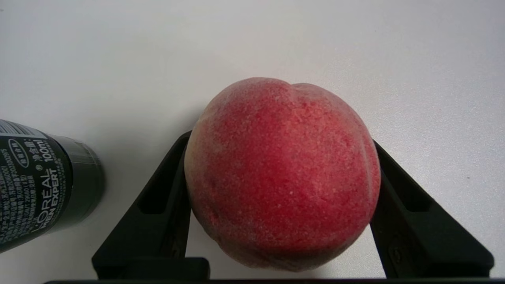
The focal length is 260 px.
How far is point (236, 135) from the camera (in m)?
0.071
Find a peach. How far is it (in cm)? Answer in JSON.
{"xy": [283, 170], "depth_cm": 6.7}
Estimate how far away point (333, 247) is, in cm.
6.9
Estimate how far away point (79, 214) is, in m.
0.126
